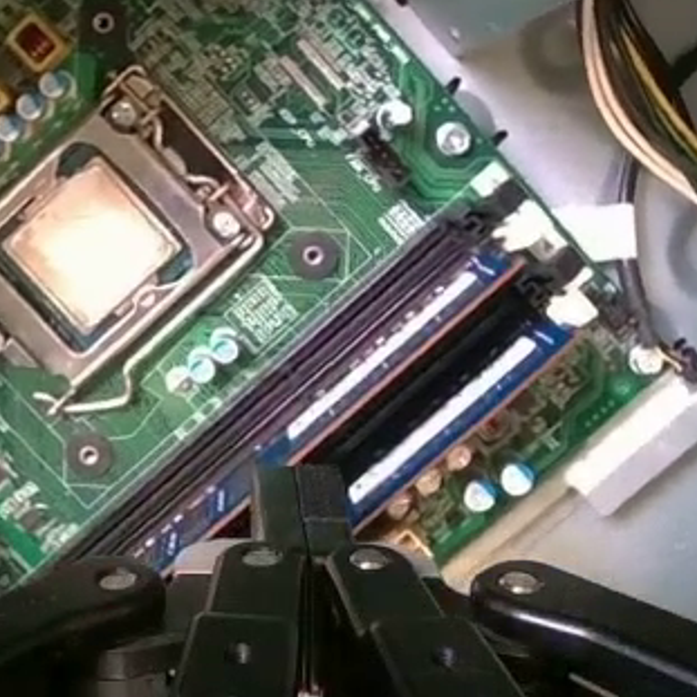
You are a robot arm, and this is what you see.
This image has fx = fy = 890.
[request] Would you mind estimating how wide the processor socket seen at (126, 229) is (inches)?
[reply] Maybe 2.7 in.
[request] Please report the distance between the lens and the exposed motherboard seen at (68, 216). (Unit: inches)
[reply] I'd estimate 8.3 in.
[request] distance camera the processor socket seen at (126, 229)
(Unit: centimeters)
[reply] Roughly 21.1 cm from the viewpoint.
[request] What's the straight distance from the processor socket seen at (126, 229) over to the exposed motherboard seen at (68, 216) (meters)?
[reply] Looks like 0.014 m.
